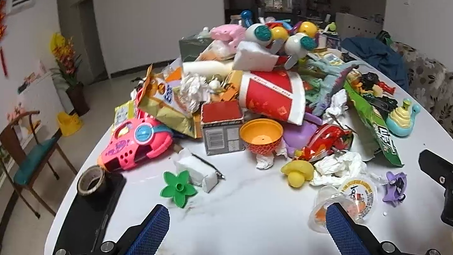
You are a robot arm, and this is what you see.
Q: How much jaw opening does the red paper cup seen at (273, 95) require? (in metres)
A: 0.083
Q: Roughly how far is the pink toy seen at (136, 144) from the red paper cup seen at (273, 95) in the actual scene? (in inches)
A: 7.2
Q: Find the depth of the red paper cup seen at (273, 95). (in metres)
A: 0.225
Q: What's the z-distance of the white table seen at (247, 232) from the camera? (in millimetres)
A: 175
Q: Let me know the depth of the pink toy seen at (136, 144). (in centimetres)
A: 22.2
